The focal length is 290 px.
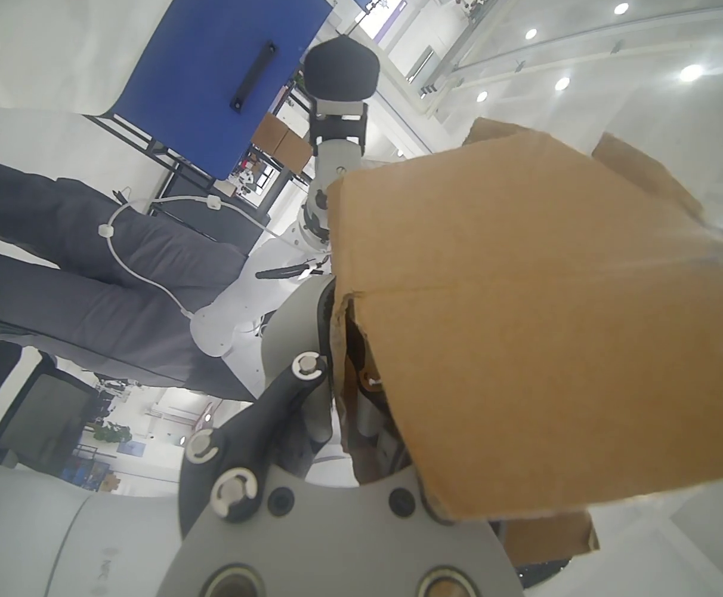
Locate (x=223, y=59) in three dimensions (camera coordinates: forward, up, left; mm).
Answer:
(493, 437, 251)

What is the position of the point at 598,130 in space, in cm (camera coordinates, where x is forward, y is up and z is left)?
(424.3, 252.0, -355.6)

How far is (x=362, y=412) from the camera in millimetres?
87

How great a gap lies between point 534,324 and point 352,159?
22.7 cm

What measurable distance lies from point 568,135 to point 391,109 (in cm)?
316.9

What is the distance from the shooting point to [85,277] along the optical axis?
64.4 centimetres

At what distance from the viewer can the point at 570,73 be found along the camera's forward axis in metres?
4.46

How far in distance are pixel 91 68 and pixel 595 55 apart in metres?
6.38

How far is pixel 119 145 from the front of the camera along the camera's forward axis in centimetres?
206.0

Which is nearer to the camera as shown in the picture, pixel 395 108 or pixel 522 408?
pixel 522 408

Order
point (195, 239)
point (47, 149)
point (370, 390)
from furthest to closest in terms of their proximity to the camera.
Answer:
point (47, 149) → point (195, 239) → point (370, 390)

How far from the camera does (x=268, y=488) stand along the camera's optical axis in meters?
0.06

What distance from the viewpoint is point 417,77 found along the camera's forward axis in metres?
6.16

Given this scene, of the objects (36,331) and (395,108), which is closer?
(36,331)

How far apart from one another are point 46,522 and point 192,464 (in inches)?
13.09

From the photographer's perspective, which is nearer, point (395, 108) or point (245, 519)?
point (245, 519)

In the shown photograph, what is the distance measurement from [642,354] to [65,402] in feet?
6.23

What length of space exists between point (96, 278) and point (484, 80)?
7306mm

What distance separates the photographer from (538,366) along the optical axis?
0.225 feet

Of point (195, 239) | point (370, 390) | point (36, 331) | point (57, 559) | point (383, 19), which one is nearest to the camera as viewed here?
point (370, 390)

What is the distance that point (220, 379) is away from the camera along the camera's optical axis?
789 millimetres

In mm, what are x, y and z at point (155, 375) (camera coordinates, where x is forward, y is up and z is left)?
(689, -199, 529)

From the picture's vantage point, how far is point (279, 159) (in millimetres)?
749
